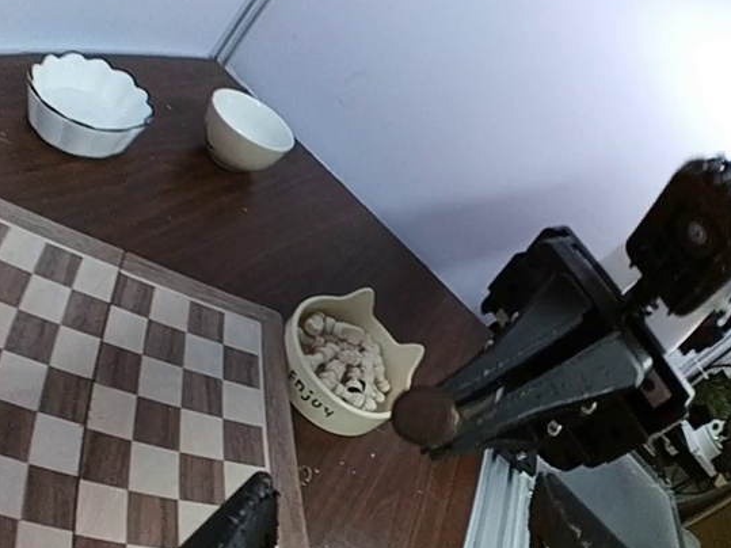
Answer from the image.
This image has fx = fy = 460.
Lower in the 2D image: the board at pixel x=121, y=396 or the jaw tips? The jaw tips.
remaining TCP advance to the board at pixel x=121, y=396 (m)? Approximately 0.110 metres.
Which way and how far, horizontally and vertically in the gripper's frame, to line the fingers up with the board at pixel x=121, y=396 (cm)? Left 16.8 centimetres, down 8.1 centimetres.
